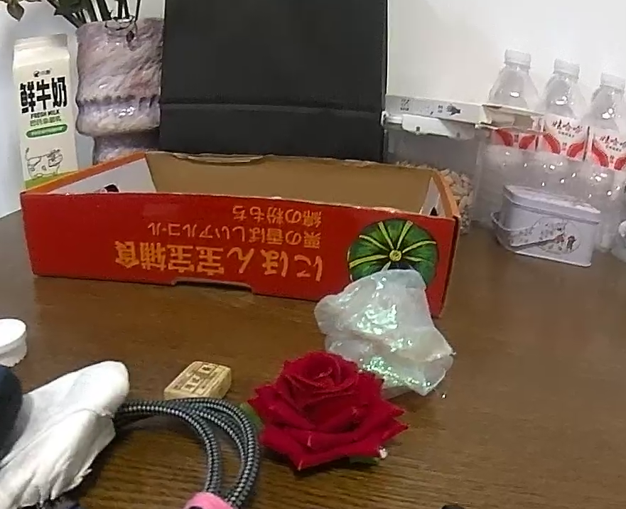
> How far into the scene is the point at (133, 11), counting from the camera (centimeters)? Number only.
68.1
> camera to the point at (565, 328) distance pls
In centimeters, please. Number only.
36.3
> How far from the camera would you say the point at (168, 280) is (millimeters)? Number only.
378
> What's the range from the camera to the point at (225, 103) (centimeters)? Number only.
58.1
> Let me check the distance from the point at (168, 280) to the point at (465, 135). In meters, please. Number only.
0.341
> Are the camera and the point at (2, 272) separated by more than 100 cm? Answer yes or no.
no
